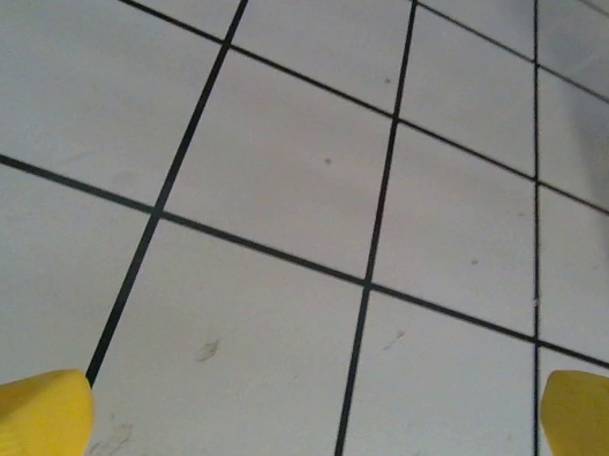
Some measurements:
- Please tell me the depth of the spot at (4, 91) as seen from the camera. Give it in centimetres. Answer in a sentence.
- In camera coordinates, the spot at (4, 91) has a depth of 18.7 cm.
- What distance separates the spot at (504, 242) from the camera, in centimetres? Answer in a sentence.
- The spot at (504, 242) lies at roughly 25.1 cm from the camera.
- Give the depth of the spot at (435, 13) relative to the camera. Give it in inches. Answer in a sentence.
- The spot at (435, 13) appears at a camera distance of 12.0 in.
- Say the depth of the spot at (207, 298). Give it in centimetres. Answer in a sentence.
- Relative to the camera, the spot at (207, 298) sits at a depth of 18.6 cm.
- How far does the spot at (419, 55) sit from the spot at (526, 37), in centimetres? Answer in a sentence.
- In the real scene, the spot at (526, 37) and the spot at (419, 55) are separated by 10.6 cm, point to point.
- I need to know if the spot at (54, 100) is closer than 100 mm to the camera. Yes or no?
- No
